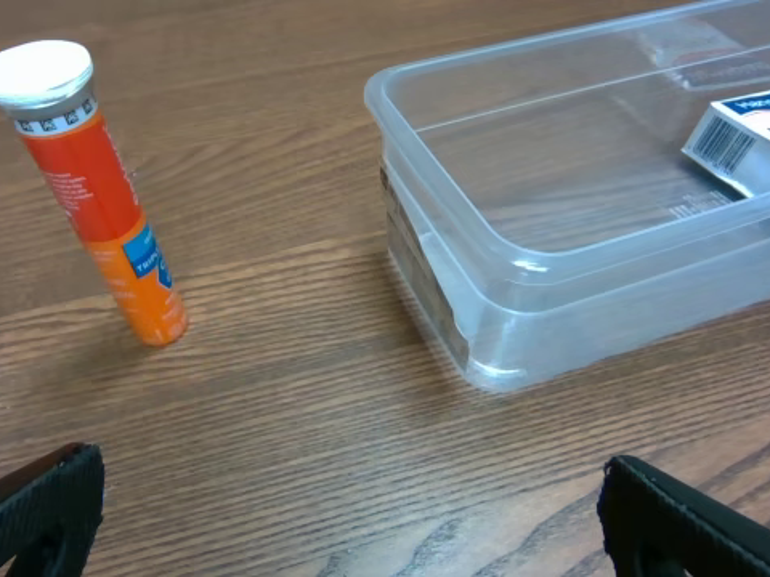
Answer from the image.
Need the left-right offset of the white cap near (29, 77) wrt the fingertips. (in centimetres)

9.7 centimetres left

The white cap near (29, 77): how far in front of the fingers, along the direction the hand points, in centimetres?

9.9 centimetres

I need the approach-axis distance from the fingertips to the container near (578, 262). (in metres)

0.087 metres

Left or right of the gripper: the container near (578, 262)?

right

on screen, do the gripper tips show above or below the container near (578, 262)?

below

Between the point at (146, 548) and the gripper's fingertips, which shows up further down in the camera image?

the point at (146, 548)

